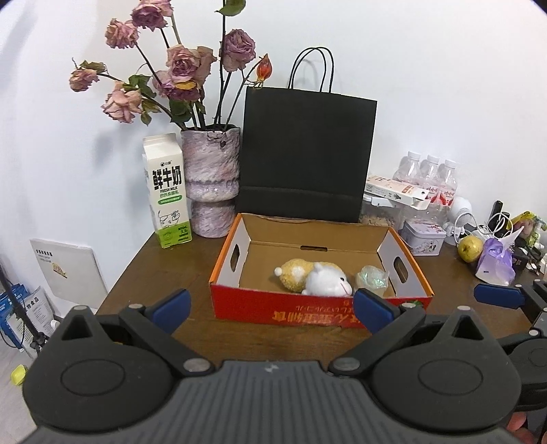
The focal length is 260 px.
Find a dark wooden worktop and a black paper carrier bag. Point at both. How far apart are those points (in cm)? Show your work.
Dark wooden worktop: pixel (164, 273), depth ≈ 44.5 cm
Black paper carrier bag: pixel (307, 153), depth ≈ 47.4 cm
Difference in the image plane ≈ 35.5 cm
Depth difference = 47.4 − 44.5 = 2.9 cm
Distance = √(difference in the image plane² + depth difference²) = √(35.5² + 2.9²) = 35.6 cm
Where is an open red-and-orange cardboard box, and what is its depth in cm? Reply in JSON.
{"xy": [307, 312], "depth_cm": 33.6}
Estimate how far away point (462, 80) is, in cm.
44.9
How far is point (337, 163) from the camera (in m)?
0.474
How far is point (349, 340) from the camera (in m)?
0.333
